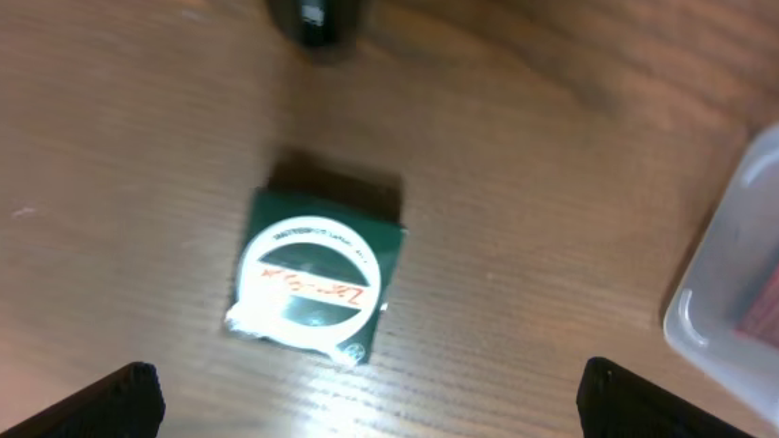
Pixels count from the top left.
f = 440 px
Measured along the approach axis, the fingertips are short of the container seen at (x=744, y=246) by eleven centimetres.
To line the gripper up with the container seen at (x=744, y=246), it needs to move eighteen centimetres to the right.
